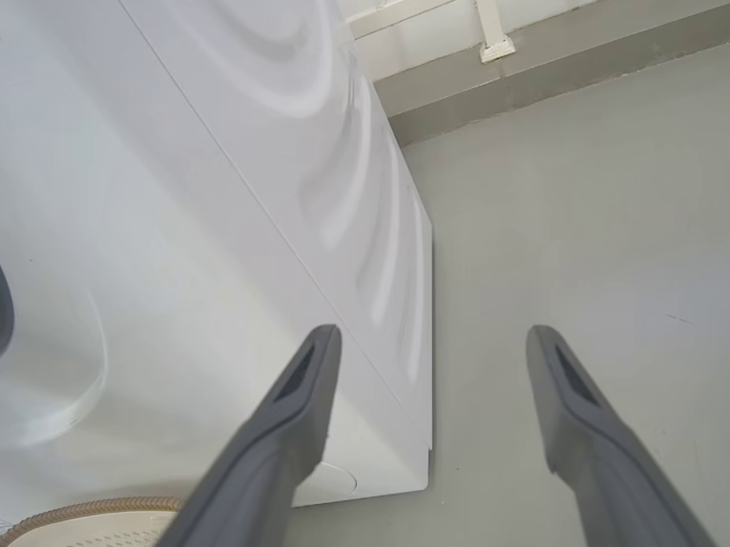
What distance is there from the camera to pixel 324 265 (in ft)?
1.05

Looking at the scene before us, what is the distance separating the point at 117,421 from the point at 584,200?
21.75 inches

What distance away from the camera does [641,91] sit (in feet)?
2.26

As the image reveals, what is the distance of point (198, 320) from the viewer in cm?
26.3

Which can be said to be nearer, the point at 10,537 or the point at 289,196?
the point at 289,196

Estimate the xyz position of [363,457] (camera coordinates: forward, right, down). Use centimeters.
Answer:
(36.5, -0.1, 14.1)

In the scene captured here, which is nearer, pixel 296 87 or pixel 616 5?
pixel 296 87

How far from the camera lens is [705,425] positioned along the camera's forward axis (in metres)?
0.35

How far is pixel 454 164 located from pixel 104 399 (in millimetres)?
606

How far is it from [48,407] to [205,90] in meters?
0.28

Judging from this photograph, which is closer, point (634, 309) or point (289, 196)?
point (289, 196)

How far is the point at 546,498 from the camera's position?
0.38 metres

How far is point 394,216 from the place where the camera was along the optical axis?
50.4 centimetres

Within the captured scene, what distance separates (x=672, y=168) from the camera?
0.55 metres

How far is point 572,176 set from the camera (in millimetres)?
627

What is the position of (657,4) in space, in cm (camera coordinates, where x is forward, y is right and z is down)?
(73.9, 50.4, -46.8)

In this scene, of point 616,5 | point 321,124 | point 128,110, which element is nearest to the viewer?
point 128,110

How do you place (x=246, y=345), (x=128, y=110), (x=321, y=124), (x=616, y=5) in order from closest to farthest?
(x=128, y=110)
(x=246, y=345)
(x=321, y=124)
(x=616, y=5)

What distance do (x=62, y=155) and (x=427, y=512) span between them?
1.245 feet

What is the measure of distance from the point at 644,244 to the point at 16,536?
0.67 metres

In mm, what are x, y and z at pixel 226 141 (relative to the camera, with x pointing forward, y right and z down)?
(248, -70, -68)

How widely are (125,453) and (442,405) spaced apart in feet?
0.92

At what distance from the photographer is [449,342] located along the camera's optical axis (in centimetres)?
53.0
